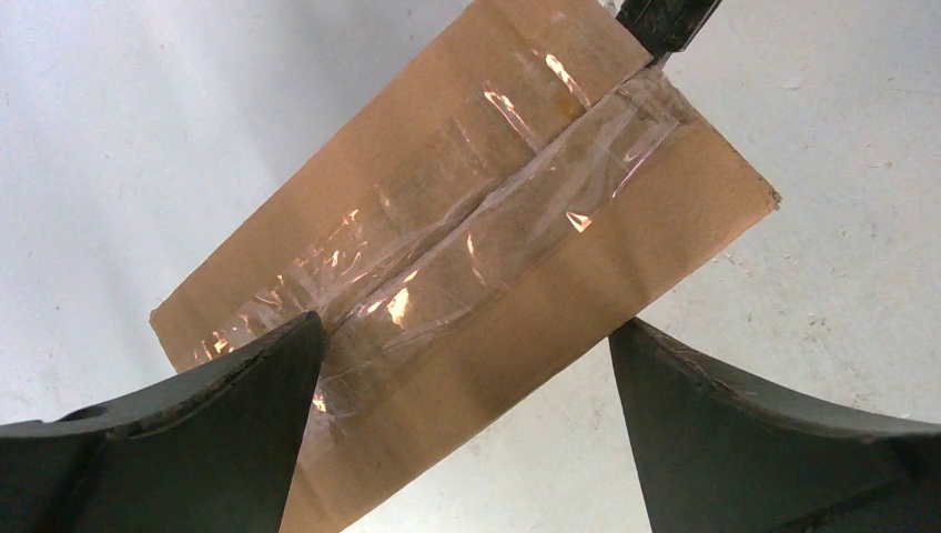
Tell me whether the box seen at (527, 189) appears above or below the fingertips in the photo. above
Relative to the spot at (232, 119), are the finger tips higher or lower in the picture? lower
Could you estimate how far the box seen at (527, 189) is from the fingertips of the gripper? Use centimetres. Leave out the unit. 4.8
